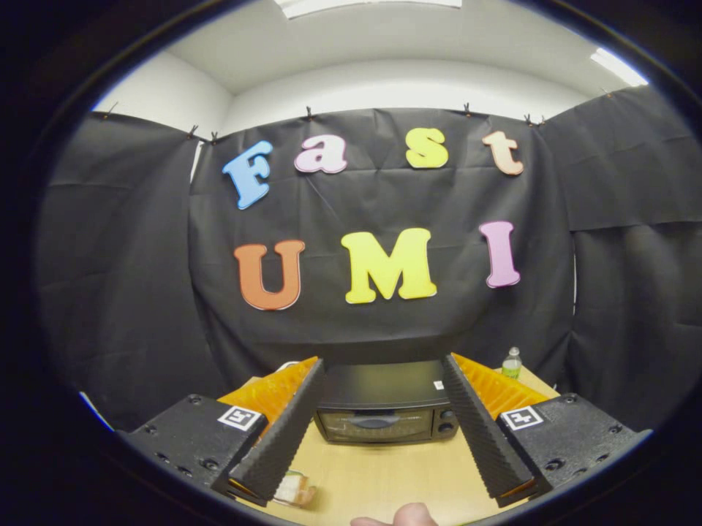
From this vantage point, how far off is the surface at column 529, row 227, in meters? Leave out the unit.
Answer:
0.824
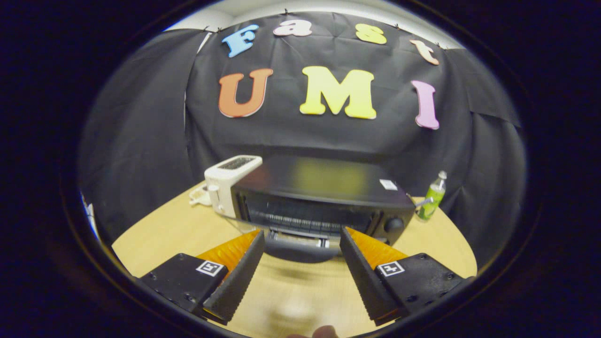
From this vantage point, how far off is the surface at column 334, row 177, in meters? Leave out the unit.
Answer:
0.313
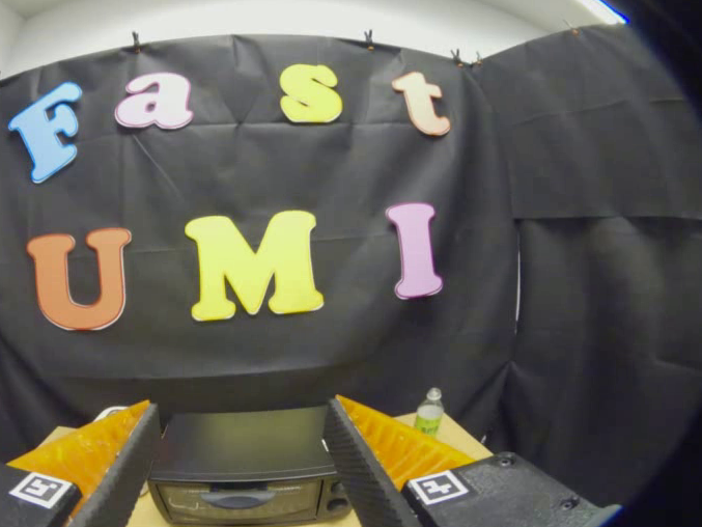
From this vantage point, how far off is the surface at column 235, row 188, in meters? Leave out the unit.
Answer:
0.867
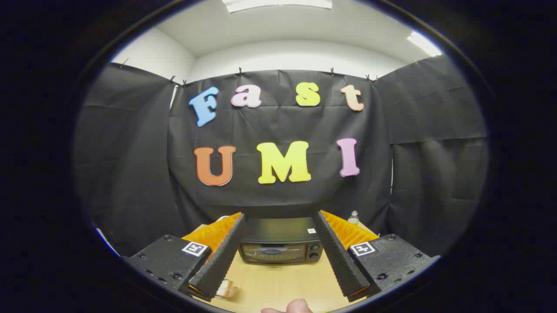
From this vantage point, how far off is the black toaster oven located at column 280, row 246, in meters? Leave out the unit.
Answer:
0.416
